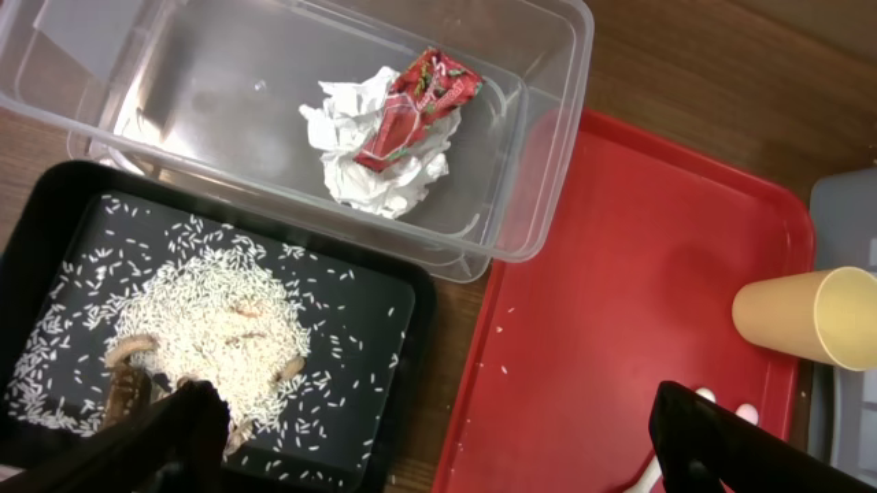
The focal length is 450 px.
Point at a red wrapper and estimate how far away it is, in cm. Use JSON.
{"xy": [436, 86], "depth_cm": 35.1}
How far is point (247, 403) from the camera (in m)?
0.32
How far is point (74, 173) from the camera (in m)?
0.30
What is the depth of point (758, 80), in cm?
45.0
